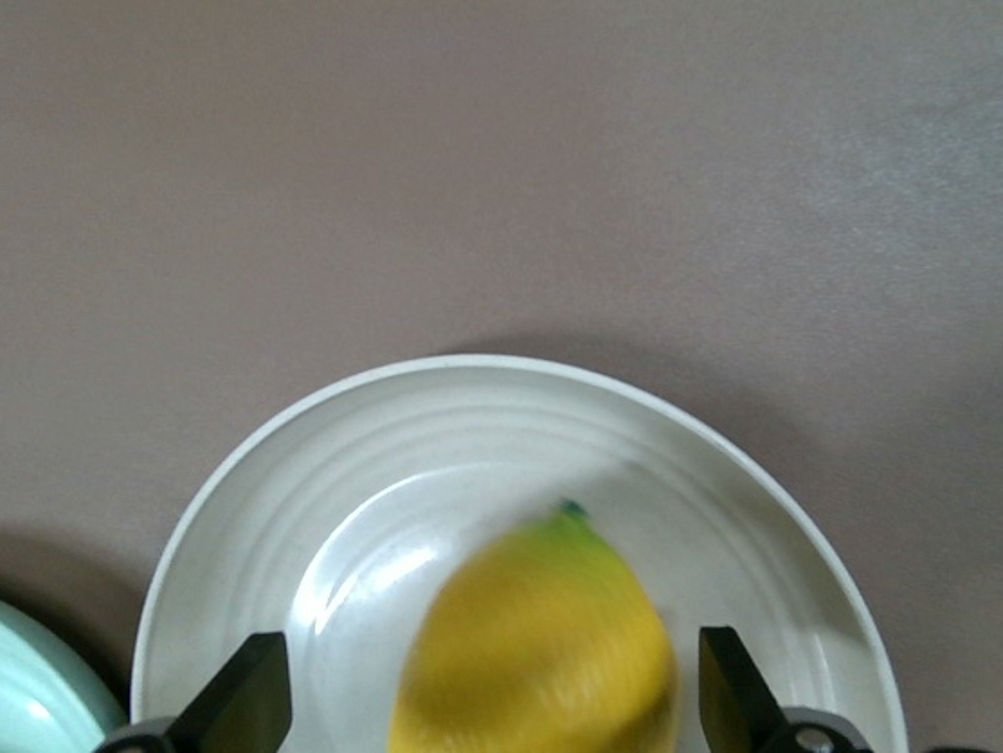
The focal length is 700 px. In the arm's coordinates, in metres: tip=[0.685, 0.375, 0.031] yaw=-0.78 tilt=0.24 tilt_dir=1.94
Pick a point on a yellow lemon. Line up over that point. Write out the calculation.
Yellow lemon: pixel (535, 672)
Where the gripper would land: (496, 638)
Error right in the picture ≈ 0.014 m
Error up in the picture ≈ 0.001 m
Picture right, in the arm's axes = (cos(yaw), sin(yaw)) = (cos(-0.78), sin(-0.78)) = (0.711, -0.703)
Picture up, in the arm's axes = (-sin(yaw), cos(yaw)) = (0.703, 0.711)
Move = error right * picture right + error up * picture up = 0.014 * (0.711, -0.703) + 0.001 * (0.703, 0.711) = (0.011, -0.009) m
Goal = tip + move = (0.685, 0.375) + (0.011, -0.009) = (0.696, 0.366) m
Distance to move = sqrt(0.011^2 + (-0.009)^2) = 0.014 m
Lined up before moving (within 0.02 m)? 0.014 < 0.02, so yes
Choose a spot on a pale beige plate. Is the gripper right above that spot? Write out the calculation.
Pale beige plate: pixel (436, 478)
Where the gripper would land: (496, 638)
Error right in the picture ≈ -0.020 m
Error up in the picture ≈ 0.035 m
Picture right, in the arm's axes = (cos(yaw), sin(yaw)) = (cos(-0.78), sin(-0.78)) = (0.711, -0.703)
Picture up, in the arm's axes = (-sin(yaw), cos(yaw)) = (0.703, 0.711)
Move = error right * picture right + error up * picture up = -0.020 * (0.711, -0.703) + 0.035 * (0.703, 0.711) = (0.010, 0.039) m
Goal = tip + move = (0.685, 0.375) + (0.010, 0.039) = (0.695, 0.414) m
Distance to move = sqrt(0.010^2 + 0.039^2) = 0.040 m
Lined up (within 0.02 m)? 0.040 >= 0.02, so no
